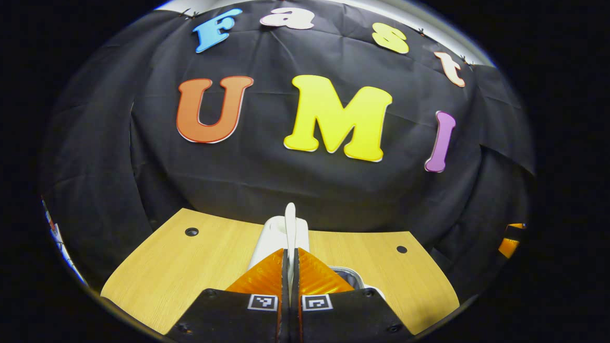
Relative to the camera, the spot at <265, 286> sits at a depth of 7.5 cm.
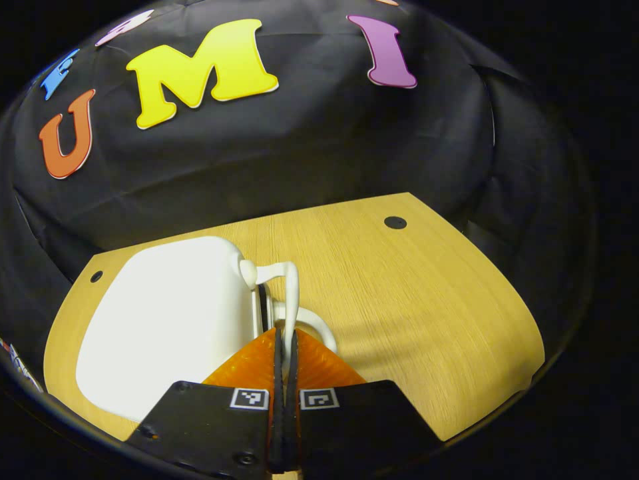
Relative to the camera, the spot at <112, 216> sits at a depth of 38.1 cm.
